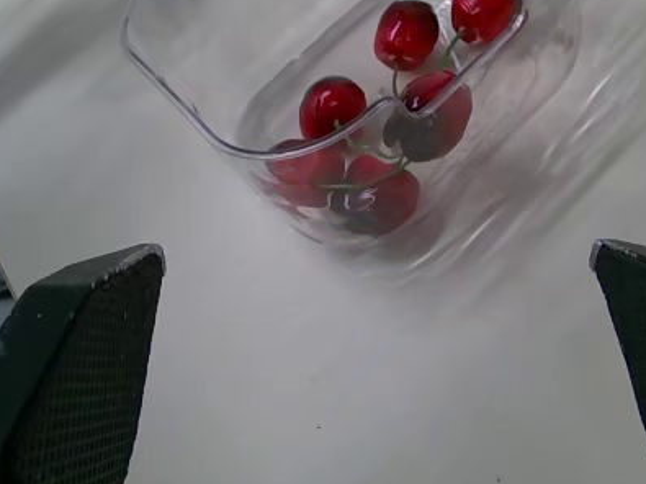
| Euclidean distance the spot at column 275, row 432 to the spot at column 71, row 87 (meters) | 0.280 |
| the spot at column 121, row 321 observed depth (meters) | 0.083 |
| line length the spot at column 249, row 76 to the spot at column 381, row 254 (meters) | 0.145 |
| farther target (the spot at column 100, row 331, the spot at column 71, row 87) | spot at column 71, row 87 |
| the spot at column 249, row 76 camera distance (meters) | 0.338 |
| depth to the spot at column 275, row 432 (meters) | 0.230 |
